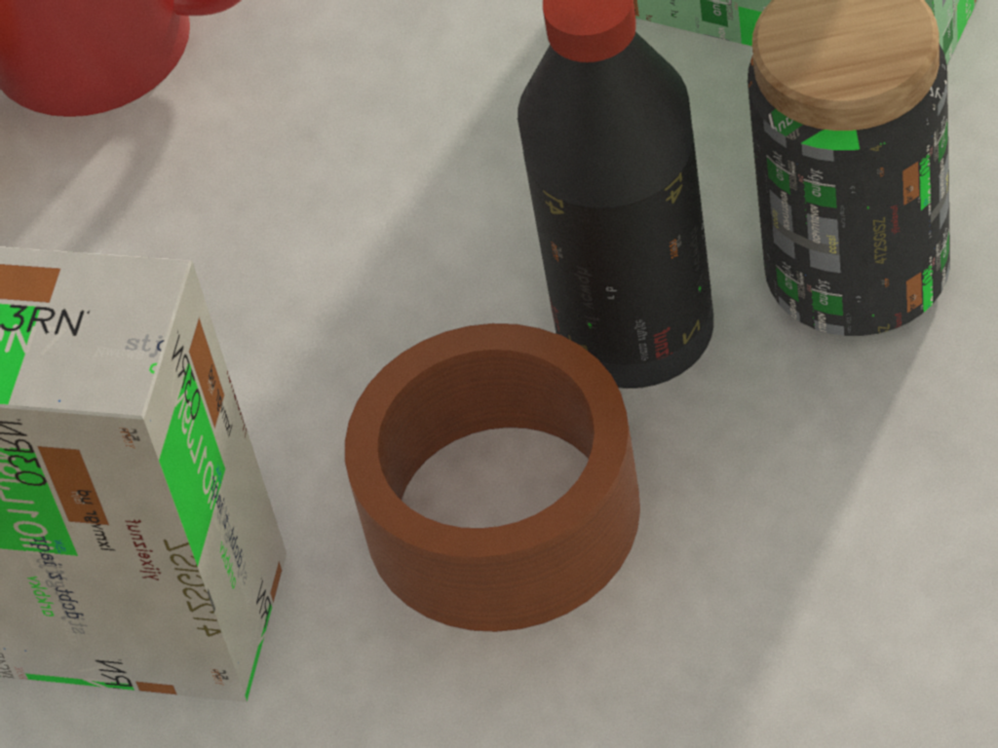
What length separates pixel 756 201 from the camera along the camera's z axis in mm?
1206

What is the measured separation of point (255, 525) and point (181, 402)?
104mm

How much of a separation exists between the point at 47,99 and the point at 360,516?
0.266 metres

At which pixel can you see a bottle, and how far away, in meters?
(617, 194), 1.071 meters

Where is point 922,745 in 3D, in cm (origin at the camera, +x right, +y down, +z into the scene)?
(14.2, 12.5, 105.7)

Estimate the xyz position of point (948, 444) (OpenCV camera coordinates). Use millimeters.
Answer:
(161, 25, 1128)

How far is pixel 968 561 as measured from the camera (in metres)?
1.098

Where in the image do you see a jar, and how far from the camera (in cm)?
(851,161), 107.5 cm

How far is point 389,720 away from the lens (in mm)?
1089

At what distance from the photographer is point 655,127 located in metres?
1.061

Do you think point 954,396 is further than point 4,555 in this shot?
Yes

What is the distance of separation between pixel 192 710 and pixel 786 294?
26.4 centimetres

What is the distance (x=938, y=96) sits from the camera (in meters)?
1.079

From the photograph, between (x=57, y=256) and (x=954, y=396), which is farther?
(x=954, y=396)

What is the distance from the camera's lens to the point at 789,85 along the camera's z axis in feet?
3.494

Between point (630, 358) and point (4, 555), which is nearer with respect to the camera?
point (4, 555)

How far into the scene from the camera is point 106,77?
49.64 inches

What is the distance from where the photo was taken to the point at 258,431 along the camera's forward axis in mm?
1170

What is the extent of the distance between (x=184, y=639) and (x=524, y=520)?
0.122m
